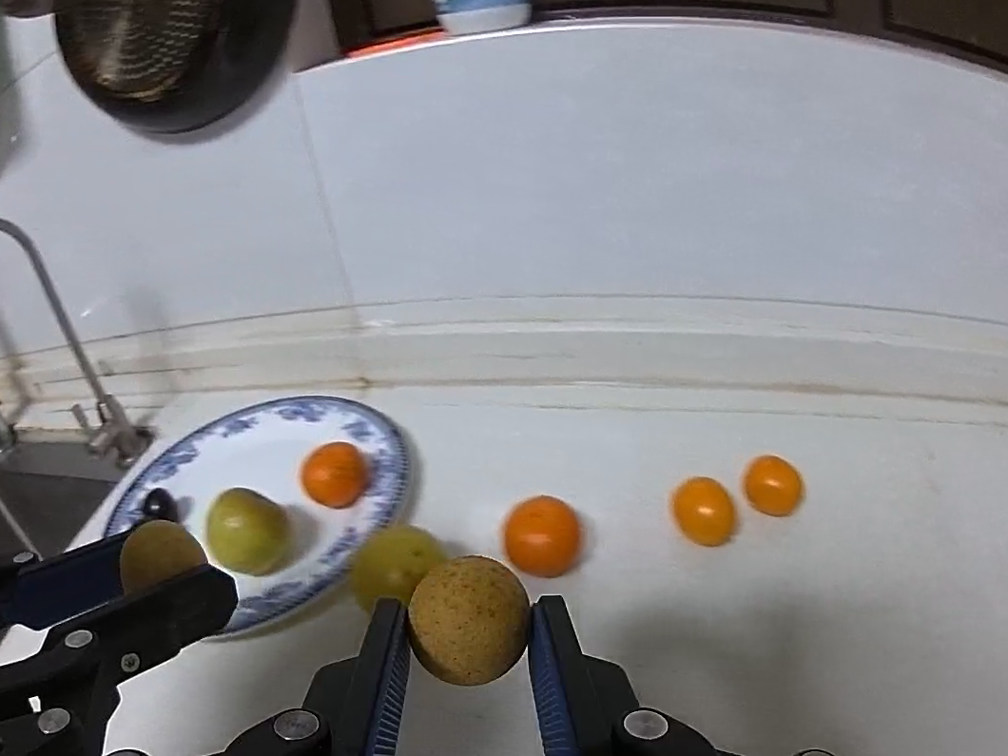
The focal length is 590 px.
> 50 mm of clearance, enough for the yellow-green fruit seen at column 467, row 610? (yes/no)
Yes
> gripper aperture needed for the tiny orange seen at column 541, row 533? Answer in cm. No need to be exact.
4 cm
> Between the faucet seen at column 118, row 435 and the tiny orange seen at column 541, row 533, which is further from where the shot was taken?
The faucet
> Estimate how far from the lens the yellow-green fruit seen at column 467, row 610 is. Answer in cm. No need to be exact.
11 cm
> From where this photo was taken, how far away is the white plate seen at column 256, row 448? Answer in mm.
407 mm
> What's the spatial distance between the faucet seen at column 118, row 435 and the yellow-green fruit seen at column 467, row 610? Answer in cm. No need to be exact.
46 cm
